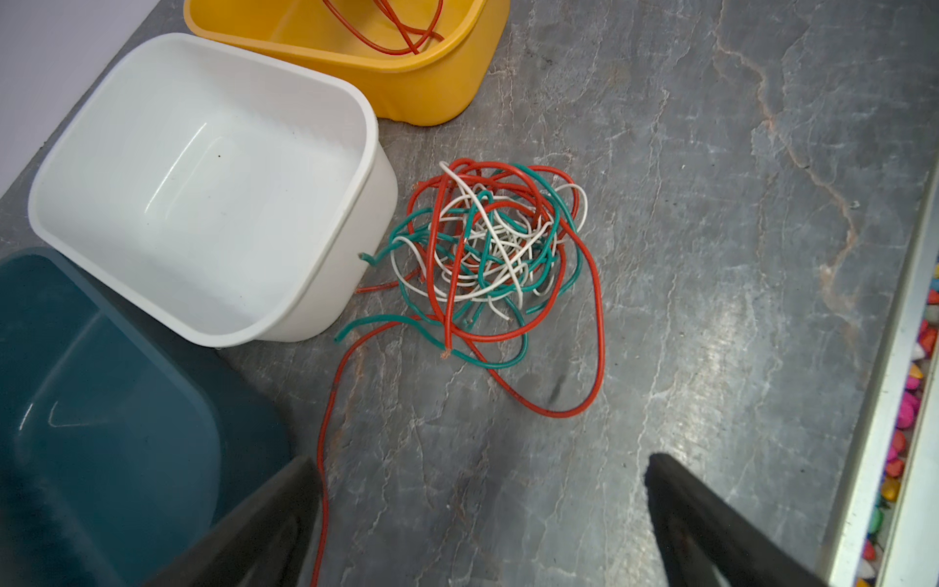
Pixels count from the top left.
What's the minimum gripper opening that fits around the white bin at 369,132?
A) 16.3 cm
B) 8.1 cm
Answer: A
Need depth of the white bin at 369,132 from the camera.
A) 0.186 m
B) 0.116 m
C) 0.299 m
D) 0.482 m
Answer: A
